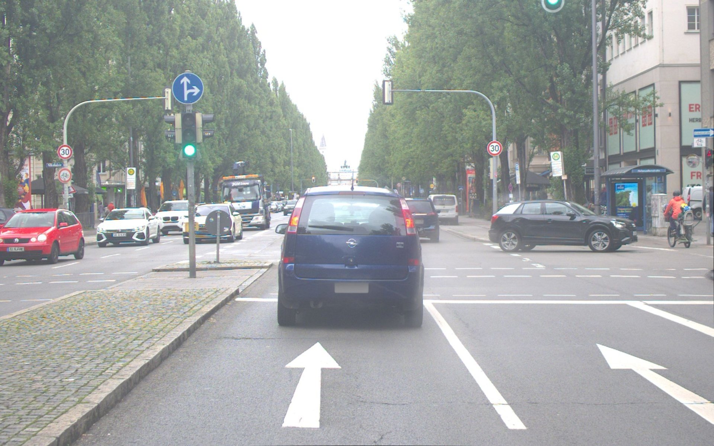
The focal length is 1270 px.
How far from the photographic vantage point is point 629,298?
19.2 m

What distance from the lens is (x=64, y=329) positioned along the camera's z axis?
13506 millimetres

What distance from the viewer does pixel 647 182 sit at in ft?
172

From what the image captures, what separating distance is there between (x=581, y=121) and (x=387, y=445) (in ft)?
168

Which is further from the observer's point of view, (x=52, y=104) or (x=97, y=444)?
(x=52, y=104)

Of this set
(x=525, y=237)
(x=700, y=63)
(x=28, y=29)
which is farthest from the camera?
(x=700, y=63)

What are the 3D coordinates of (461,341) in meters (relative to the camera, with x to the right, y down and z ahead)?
(1.12, 1.28, 13.34)

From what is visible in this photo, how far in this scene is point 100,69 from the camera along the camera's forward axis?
7625 centimetres

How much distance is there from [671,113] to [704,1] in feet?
21.0

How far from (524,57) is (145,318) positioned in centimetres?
4689

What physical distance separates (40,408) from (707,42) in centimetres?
6650

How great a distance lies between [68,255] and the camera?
33444mm

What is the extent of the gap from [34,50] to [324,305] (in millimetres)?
48994

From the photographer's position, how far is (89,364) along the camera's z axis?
10507 millimetres

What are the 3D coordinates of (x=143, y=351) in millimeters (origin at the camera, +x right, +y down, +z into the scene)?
(-1853, 1163, 11182)

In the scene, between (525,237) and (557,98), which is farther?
(557,98)

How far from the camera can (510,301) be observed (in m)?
18.6

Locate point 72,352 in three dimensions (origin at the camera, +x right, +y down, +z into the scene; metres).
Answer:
(-2.50, 1.18, 11.29)

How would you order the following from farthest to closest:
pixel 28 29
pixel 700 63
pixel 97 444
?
pixel 700 63 → pixel 28 29 → pixel 97 444

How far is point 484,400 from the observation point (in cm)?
966

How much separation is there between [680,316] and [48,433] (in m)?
10.6

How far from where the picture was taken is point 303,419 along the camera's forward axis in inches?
344

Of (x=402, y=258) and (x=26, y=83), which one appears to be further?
(x=26, y=83)
